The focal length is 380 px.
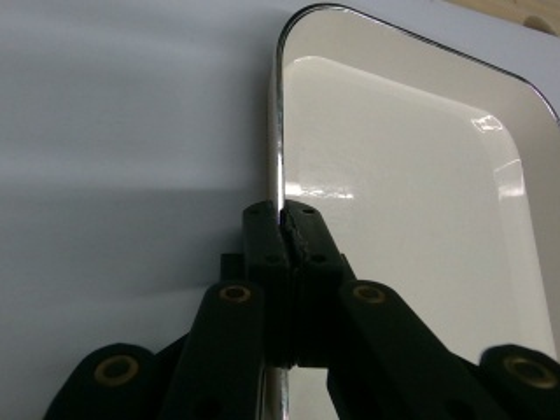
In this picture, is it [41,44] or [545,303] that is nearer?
[41,44]

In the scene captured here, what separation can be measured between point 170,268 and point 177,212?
0.018 m

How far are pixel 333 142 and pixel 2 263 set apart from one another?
0.119 m

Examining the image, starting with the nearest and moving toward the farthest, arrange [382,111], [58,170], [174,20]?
[58,170] → [174,20] → [382,111]

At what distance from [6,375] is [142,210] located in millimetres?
53

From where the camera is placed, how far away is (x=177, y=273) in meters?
0.113

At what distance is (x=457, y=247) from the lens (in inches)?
7.01

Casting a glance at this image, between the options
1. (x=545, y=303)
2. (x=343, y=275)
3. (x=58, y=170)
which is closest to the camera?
(x=343, y=275)

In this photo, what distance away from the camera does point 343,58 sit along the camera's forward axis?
16.6cm

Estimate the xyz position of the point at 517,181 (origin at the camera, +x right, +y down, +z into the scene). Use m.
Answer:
(0.119, -0.015, 0.203)

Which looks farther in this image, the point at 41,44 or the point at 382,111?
the point at 382,111

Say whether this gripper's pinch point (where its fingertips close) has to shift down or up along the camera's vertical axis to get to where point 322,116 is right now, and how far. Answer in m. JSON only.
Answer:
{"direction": "up", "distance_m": 0.045}

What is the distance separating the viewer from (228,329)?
2.39 inches

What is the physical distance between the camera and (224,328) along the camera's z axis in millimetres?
61

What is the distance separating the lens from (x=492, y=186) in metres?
0.195

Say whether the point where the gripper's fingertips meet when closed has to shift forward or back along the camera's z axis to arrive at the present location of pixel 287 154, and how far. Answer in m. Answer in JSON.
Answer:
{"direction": "forward", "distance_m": 0.026}

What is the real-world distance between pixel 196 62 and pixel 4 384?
111 mm

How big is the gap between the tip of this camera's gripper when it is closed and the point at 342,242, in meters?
0.040

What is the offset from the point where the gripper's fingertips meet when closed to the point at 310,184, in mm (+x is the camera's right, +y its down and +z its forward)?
(12, -17, 28)

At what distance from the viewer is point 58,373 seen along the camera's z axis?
0.302ft

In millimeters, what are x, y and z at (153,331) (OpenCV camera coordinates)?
(-36, 35, 106)

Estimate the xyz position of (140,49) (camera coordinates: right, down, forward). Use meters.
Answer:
(-0.045, -0.052, 0.120)

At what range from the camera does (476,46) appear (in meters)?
0.212

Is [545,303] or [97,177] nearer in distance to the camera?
[97,177]

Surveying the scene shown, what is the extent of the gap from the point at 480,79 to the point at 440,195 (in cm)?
6.0

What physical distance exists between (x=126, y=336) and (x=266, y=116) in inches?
3.29

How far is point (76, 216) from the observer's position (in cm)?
10.1
